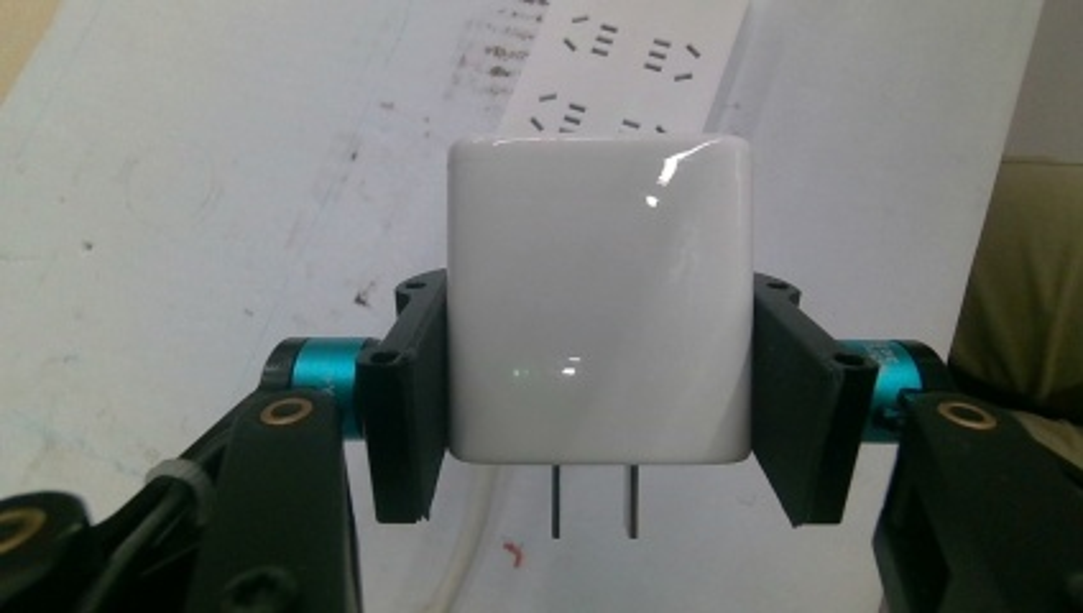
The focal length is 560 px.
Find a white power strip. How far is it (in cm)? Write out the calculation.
Position in the image: (629, 57)
Opposite edges: (527, 67), (724, 67)
Size in pixels = 724 - 527 = 197 px
Real size: about 8.8 cm
Depth = focal length * real size / size in pixels = 560 * 8.8 / 197 = 25.0 cm
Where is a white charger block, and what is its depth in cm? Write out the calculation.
Position in the image: (598, 223)
Opposite edges: (600, 139), (600, 461)
Size in pixels = 461 - 139 = 322 px
Real size: about 5.1 cm
Depth = focal length * real size / size in pixels = 560 * 5.1 / 322 = 8.9 cm
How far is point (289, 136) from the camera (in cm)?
28.9
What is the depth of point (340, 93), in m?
0.29
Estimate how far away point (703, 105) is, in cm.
24.1
